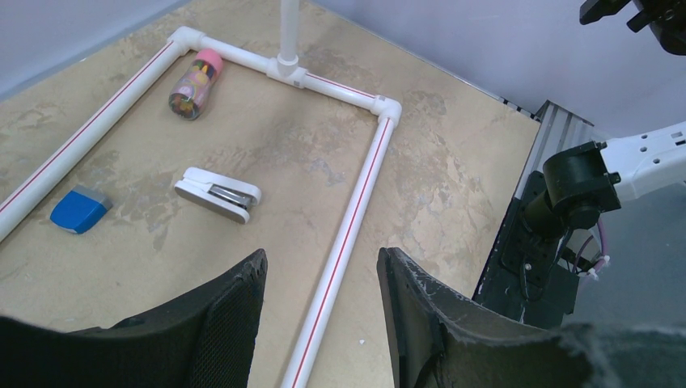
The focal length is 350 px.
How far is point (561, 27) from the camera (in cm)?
57.6
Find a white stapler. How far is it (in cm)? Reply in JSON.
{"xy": [218, 195], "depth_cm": 43.9}
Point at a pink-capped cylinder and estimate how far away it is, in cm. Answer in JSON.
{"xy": [194, 81], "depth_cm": 50.8}
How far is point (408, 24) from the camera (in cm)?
71.5
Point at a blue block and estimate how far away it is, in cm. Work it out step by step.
Location: (78, 210)
Edge pixels: (66, 195), (95, 224)
Apparent span = √((95 - 66)² + (224 - 195)²) = 41 px
True span ≈ 4.8 cm
Depth = focal length · true span / apparent span = 350 · 4.8 / 41 = 41.0 cm
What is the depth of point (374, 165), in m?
0.512
